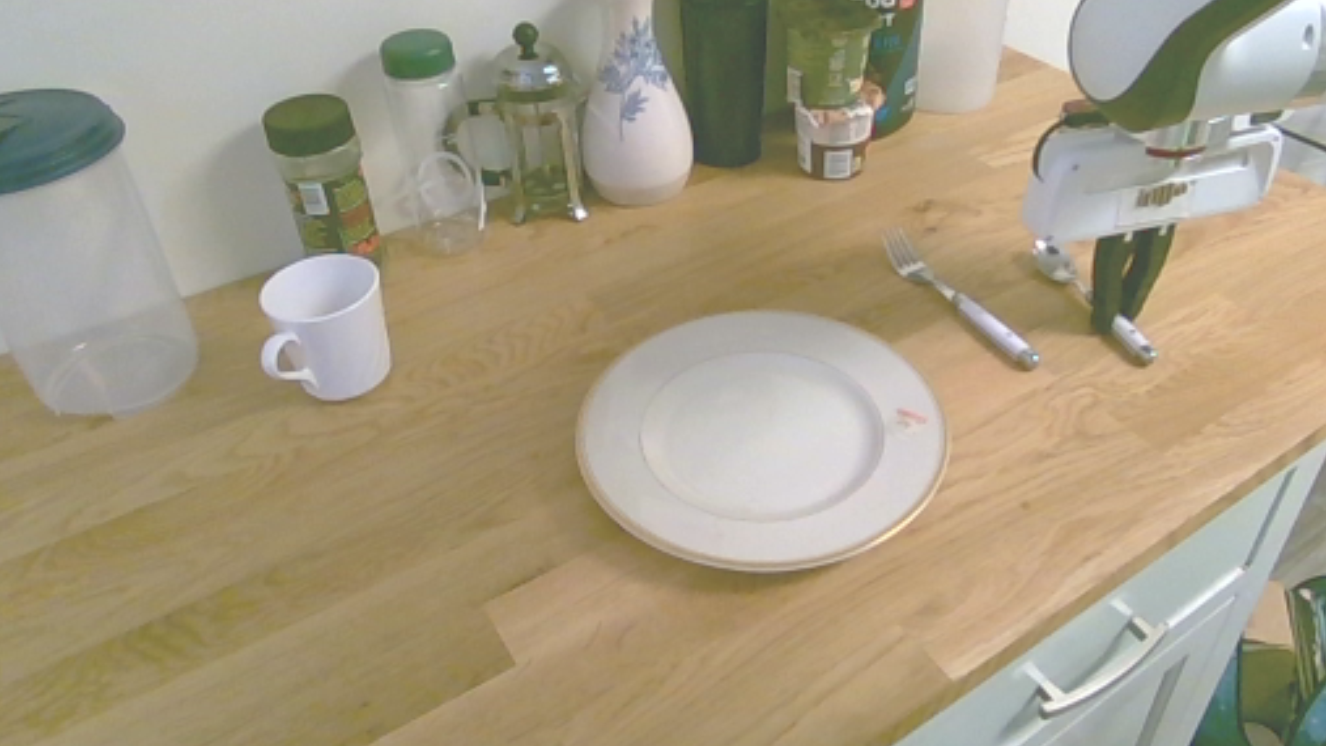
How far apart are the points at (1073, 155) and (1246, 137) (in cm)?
13.4
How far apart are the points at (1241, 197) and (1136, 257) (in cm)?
8.6
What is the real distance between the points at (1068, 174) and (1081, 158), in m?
0.013
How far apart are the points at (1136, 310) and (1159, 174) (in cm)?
12.5
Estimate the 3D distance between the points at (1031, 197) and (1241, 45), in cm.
20.1
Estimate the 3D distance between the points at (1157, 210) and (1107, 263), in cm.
5.4
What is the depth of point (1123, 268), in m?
0.789
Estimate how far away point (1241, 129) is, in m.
0.717
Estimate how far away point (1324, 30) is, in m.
0.565
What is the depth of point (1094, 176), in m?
0.726
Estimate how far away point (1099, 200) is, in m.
0.736
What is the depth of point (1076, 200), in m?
0.729
